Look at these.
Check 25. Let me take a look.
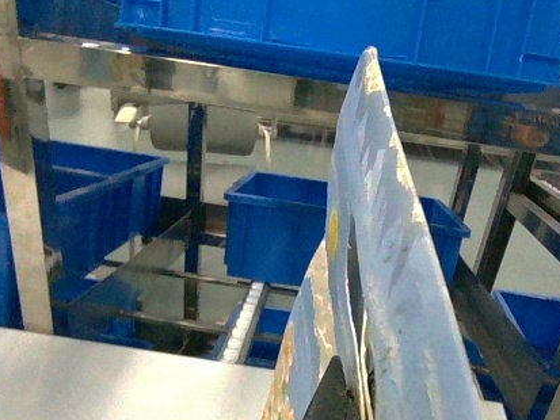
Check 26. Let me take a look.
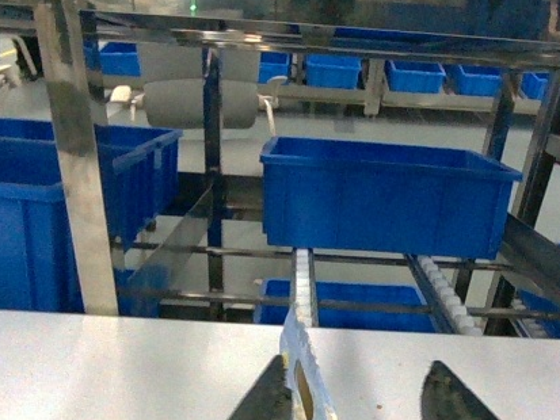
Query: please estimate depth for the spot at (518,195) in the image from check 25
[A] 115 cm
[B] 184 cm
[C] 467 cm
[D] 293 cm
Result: [A] 115 cm
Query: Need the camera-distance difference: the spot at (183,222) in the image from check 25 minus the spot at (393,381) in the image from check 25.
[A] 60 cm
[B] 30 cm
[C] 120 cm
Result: [C] 120 cm
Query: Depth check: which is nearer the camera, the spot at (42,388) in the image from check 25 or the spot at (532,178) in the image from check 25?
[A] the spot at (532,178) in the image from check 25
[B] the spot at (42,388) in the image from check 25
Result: [B] the spot at (42,388) in the image from check 25
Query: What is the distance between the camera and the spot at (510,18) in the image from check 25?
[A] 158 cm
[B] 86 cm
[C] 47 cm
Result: [C] 47 cm
